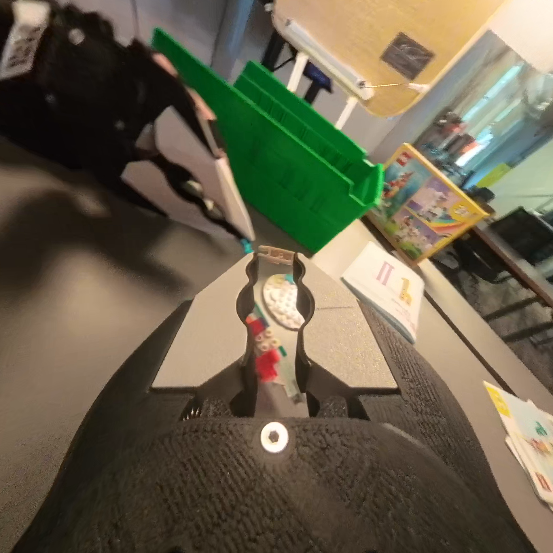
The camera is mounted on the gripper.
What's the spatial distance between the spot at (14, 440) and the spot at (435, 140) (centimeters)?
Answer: approximately 611.6 cm
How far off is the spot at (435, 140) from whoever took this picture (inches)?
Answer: approximately 178.5 in
